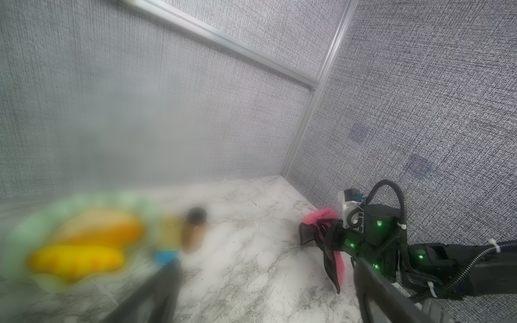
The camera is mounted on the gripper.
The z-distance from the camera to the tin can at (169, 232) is 422 millimeters.
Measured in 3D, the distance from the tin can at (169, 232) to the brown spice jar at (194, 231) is 63 millimeters.
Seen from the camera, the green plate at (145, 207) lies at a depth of 455 millimeters.
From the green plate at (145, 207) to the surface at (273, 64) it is 601 millimeters.
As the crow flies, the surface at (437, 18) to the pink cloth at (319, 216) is 691 millimeters.
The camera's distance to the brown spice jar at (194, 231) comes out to 414 millimeters.
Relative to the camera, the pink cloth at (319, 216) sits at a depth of 488 millimeters.
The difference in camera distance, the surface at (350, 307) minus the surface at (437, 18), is -99 millimeters.
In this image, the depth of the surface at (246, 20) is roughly 562 millimeters.
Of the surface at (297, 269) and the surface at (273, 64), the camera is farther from the surface at (273, 64).
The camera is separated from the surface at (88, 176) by 515 millimeters.
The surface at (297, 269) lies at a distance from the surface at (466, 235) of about 515 millimeters.
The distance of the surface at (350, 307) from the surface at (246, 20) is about 822 millimeters.
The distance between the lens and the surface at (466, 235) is 534 millimeters.
